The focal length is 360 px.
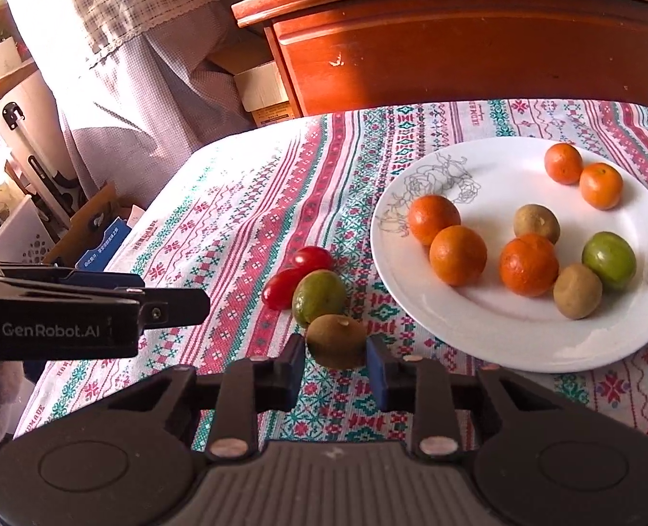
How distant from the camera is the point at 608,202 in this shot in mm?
172

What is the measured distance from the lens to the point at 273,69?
0.48 meters

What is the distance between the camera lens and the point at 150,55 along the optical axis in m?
0.43

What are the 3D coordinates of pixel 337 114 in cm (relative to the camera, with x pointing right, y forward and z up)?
(1.3, 34.7, 15.3)

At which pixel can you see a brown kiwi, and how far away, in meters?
(335, 339), 0.139 meters

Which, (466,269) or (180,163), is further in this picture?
(180,163)

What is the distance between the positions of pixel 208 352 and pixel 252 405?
145 millimetres

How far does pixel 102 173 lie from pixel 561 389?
69.7 cm

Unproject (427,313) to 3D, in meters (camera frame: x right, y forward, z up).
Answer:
(0.050, 0.166, -0.024)

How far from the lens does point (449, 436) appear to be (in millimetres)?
60

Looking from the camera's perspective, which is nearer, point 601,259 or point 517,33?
point 601,259

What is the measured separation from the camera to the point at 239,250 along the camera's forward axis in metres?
0.26

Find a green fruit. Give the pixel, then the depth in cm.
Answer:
(318, 296), 18.6 cm

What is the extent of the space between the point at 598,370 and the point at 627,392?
0.067 ft

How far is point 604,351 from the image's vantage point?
0.12 m

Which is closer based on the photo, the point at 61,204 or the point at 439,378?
the point at 439,378

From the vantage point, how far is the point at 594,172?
0.18 meters

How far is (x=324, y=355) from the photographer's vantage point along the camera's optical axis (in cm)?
14.0

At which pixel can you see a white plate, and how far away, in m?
[520, 339], 0.142 m

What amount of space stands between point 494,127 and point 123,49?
0.53 meters
